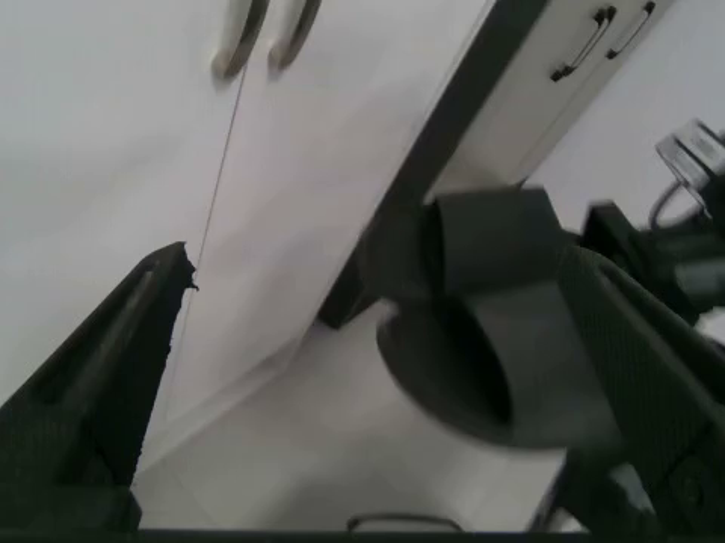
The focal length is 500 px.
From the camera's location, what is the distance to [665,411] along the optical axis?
8.6cm

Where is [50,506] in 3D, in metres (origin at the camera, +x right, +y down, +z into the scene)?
(-0.040, 0.030, 0.059)

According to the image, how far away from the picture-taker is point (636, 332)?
9.5 centimetres

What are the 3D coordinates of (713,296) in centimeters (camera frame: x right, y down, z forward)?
(21.3, 1.5, 30.7)

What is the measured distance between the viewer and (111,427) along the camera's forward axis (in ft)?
0.266

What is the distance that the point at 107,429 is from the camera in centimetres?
8.0

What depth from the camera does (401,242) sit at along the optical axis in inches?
14.17

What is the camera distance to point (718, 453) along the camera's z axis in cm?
7.4

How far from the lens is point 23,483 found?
6.2 cm

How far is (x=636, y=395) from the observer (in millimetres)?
94

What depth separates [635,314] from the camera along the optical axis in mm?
99
